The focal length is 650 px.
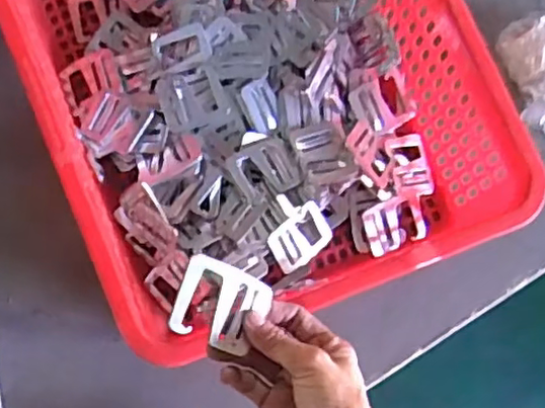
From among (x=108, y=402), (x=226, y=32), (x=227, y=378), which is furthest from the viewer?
(x=226, y=32)

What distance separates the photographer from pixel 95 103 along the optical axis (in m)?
0.65

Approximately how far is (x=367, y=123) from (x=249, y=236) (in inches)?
6.76

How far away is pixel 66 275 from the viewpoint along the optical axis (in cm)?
62.2

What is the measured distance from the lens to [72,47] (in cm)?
68.6

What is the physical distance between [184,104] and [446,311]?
328mm

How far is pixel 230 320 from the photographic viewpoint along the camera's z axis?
1.355ft

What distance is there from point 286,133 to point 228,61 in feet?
0.29

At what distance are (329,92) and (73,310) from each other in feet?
1.07

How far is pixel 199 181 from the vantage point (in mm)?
616

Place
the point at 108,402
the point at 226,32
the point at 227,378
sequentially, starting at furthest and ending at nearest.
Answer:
1. the point at 226,32
2. the point at 108,402
3. the point at 227,378

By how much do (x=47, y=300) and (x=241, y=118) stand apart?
0.852ft

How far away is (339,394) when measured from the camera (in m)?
0.37

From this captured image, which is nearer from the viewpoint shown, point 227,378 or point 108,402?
point 227,378

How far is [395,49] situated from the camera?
0.68m

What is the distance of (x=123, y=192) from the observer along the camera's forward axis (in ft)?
2.08

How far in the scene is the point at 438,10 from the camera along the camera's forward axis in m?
0.62

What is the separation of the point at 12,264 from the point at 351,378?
0.39 meters

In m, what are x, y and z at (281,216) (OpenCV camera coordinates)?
(0.007, 0.013, 0.610)

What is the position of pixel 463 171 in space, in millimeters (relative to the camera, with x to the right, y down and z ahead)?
(180, -27, 648)

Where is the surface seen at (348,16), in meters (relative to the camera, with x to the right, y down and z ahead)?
(0.074, -0.185, 0.701)
